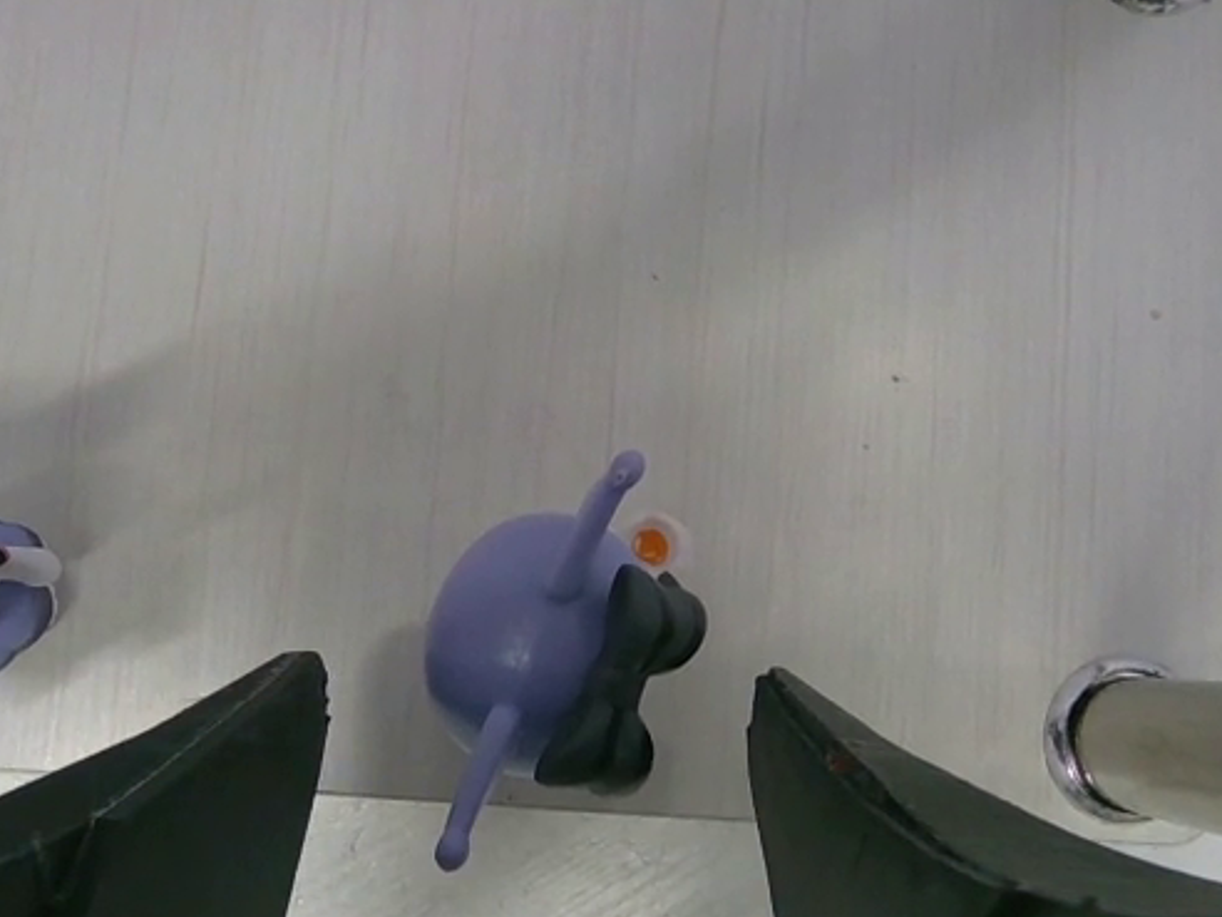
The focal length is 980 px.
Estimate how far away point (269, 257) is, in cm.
17.9
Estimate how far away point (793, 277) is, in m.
0.185
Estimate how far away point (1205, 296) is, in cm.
19.0
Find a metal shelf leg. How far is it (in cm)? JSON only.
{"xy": [1218, 746], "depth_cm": 14.5}
